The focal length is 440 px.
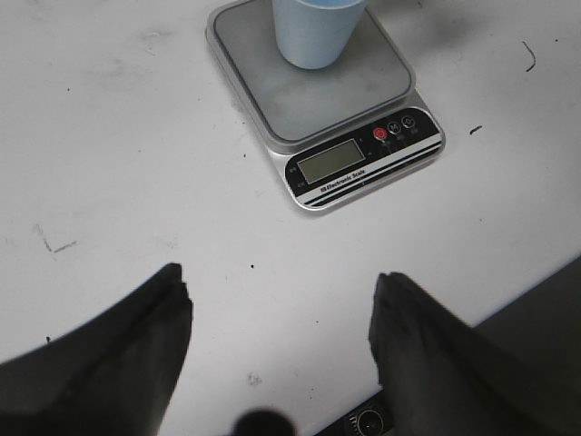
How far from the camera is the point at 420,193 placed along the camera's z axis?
0.383m

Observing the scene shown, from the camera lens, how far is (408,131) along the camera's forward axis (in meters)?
0.380

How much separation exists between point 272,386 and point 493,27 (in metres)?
0.402

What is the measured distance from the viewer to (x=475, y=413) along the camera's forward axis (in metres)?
0.074

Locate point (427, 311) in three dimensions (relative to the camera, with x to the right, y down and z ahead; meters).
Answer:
(0.028, 0.024, 0.093)

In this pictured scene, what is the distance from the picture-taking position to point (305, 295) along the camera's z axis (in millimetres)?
344

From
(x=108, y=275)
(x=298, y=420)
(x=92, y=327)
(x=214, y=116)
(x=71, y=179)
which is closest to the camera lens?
(x=92, y=327)

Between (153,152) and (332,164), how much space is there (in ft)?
0.493

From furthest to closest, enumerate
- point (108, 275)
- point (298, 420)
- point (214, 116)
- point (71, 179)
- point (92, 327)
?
point (214, 116)
point (71, 179)
point (108, 275)
point (298, 420)
point (92, 327)

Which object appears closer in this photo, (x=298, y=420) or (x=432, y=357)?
(x=432, y=357)

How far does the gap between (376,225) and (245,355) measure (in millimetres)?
145

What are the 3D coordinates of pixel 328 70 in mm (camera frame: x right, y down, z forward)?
(31, -107, 374)

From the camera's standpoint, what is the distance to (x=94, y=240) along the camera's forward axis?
34.5cm

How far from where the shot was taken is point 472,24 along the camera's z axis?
45.6 centimetres

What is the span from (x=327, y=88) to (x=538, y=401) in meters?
0.326

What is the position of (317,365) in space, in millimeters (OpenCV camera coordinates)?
(19, 122, 327)

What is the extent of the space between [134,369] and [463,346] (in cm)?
6.1

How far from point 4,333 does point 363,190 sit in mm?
284

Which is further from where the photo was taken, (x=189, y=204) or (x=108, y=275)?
(x=189, y=204)

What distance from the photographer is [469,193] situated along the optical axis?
388 millimetres

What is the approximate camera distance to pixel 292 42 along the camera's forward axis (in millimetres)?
339

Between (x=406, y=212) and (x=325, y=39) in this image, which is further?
(x=406, y=212)

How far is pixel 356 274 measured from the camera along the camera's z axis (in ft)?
1.159
